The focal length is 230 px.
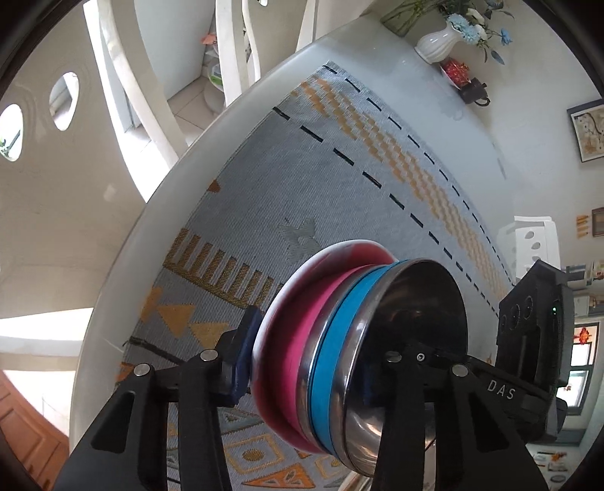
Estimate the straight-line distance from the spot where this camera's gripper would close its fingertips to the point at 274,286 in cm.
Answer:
4.5

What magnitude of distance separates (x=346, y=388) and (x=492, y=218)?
1.817 ft

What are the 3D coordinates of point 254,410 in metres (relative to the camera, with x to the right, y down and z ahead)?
(-0.036, 0.124, 0.148)

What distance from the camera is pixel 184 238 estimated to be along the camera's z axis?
0.147 meters

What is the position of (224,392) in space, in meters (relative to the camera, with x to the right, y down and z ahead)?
(-0.025, 0.048, 0.065)

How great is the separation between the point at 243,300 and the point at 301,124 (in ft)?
0.556

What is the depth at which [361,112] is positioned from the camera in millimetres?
244

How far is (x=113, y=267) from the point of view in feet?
0.404

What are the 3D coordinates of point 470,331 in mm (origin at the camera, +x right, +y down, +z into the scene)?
(285, 132, 293)

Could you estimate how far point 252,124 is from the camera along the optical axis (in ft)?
0.589

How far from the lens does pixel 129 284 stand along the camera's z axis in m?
0.126

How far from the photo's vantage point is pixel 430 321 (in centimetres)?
13.3

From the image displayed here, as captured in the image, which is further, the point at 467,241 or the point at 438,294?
the point at 467,241

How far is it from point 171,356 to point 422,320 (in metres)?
0.175

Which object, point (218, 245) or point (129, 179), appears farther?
point (129, 179)

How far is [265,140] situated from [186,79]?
1120 millimetres

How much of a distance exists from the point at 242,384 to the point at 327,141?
21.6 cm

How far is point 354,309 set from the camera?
0.279 feet

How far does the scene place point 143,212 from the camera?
13.7 cm

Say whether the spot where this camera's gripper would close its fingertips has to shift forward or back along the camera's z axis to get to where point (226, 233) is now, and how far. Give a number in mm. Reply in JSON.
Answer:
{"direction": "forward", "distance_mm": 30}

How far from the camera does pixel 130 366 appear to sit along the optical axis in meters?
0.115

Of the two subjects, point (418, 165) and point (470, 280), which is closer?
point (418, 165)

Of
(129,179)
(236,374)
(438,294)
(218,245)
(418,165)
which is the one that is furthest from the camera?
(418,165)

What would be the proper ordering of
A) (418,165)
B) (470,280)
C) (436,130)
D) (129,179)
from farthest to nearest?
(436,130), (470,280), (418,165), (129,179)

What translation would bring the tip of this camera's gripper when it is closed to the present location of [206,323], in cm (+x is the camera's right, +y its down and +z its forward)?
(-6.4, 1.5, 1.5)

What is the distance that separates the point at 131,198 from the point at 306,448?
0.314 m

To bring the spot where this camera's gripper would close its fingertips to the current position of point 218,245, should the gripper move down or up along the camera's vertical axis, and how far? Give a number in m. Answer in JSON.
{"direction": "up", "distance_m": 0.039}
